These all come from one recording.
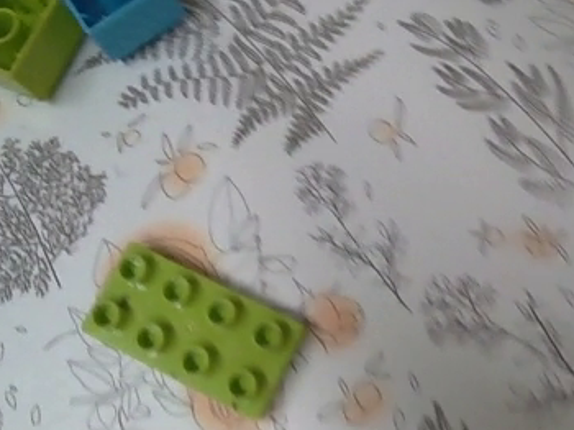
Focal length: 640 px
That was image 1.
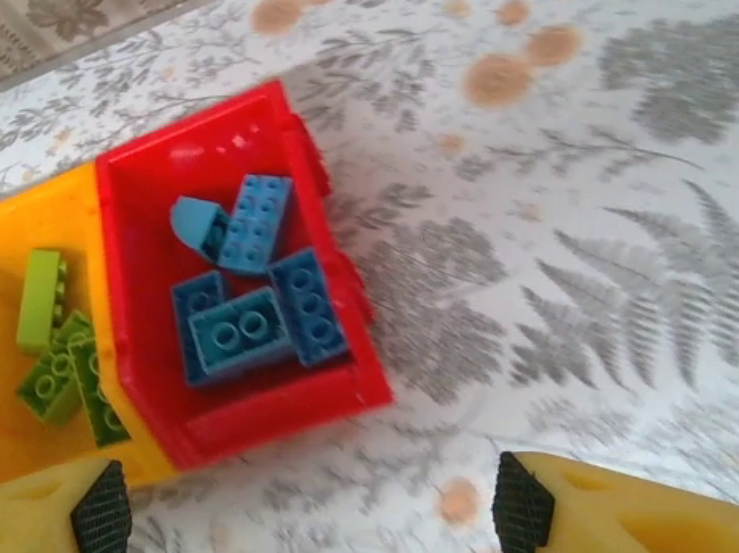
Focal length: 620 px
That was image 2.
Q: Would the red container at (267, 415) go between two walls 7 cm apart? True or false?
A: False.
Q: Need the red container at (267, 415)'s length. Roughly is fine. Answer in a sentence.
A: Along its longest axis, the red container at (267, 415) measures 18 cm.
